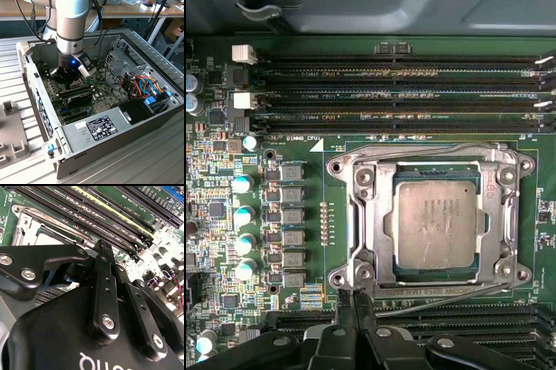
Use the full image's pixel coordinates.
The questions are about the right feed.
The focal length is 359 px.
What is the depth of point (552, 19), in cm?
15.8
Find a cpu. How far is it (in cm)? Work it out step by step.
Position in the image: (436, 224)
Endpoints: (435, 181), (435, 269)
Span in pixels = 269 − 181 = 88 px
Physical span ≈ 4.3 cm
Depth = focal length × physical span / span in pixels = 359 × 4.3 / 88 = 17.5 cm
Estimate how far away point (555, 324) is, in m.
0.171
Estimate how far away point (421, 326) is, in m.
0.180
